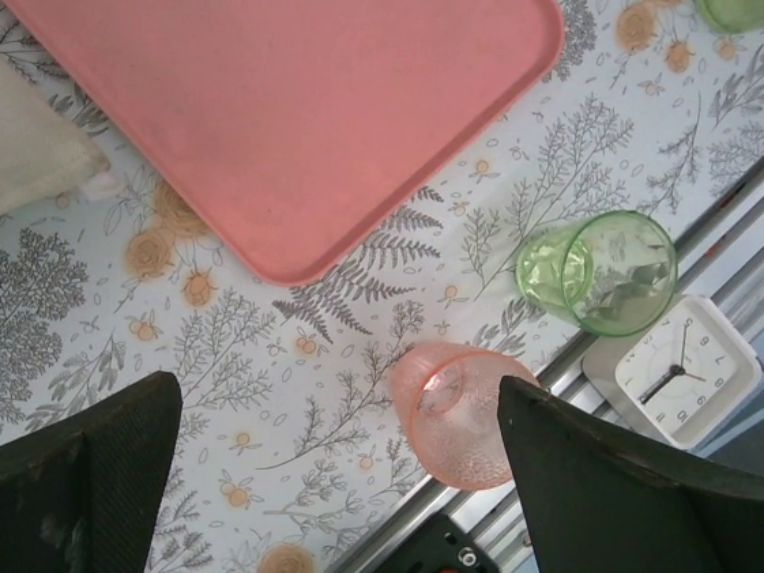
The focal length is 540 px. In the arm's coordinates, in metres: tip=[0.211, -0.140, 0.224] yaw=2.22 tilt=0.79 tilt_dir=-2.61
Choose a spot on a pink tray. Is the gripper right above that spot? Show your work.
Pink tray: at (293, 112)
Spot straight below the gripper: (304, 317)
Error right in the picture ≈ -0.007 m
Error up in the picture ≈ 0.135 m
Picture right, in the arm's axes = (cos(yaw), sin(yaw)) = (cos(2.22), sin(2.22)) = (-0.605, 0.797)
Picture up, in the arm's axes = (-sin(yaw), cos(yaw)) = (-0.797, -0.605)
Move = error right * picture right + error up * picture up = -0.007 * (-0.605, 0.797) + 0.135 * (-0.797, -0.605) = (-0.103, -0.087) m
New position = tip + move = (0.211, -0.140) + (-0.103, -0.087) = (0.108, -0.227) m
Length of the move = sqrt((-0.103)^2 + (-0.087)^2) = 0.135 m
Lined up (within 0.02 m)? 0.135 >= 0.02, so no
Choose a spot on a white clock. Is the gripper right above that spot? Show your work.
White clock: at (674, 379)
Spot straight below the gripper: (304, 317)
Error right in the picture ≈ 0.259 m
Error up in the picture ≈ -0.044 m
Picture right, in the arm's axes = (cos(yaw), sin(yaw)) = (cos(2.22), sin(2.22)) = (-0.605, 0.797)
Picture up, in the arm's axes = (-sin(yaw), cos(yaw)) = (-0.797, -0.605)
Move = error right * picture right + error up * picture up = 0.259 * (-0.605, 0.797) + (-0.044) * (-0.797, -0.605) = (-0.122, 0.233) m
New position = tip + move = (0.211, -0.140) + (-0.122, 0.233) = (0.089, 0.093) m
Length of the move = sqrt((-0.122)^2 + 0.233^2) = 0.263 m
Lined up (within 0.02 m)? 0.263 >= 0.02, so no
